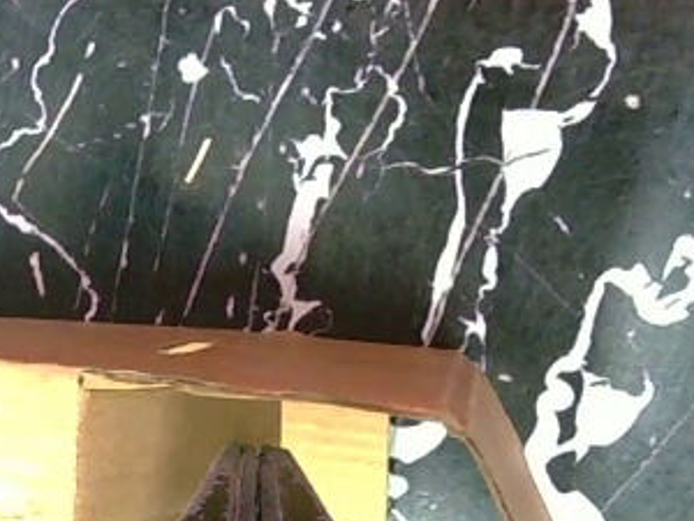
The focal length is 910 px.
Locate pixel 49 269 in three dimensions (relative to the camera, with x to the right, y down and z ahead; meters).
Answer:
(-0.076, 0.002, 0.227)

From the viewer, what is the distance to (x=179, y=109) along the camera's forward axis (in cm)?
21.9

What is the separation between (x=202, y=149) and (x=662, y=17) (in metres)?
0.105

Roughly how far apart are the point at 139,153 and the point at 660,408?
0.443 feet

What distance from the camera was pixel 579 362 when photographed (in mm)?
209

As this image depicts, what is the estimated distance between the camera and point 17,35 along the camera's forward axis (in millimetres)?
224

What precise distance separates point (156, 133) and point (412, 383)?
10.0 cm

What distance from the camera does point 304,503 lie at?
11.2 centimetres

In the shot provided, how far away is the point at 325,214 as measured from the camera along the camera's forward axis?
21.5 centimetres

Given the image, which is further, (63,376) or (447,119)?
(447,119)

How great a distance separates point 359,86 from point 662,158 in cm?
6.8

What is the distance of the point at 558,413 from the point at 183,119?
0.367 feet

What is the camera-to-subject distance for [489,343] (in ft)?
0.694

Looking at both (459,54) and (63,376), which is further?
(459,54)

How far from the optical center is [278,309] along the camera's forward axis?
21.9cm

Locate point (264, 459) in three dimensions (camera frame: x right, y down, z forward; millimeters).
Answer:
(-12, 30, 134)

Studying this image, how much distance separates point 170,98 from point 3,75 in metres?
0.045

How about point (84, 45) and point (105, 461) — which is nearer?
point (105, 461)

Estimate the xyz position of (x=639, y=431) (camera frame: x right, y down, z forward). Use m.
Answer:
(0.066, 0.039, 0.208)

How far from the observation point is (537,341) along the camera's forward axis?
0.688 feet

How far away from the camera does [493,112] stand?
0.208 metres
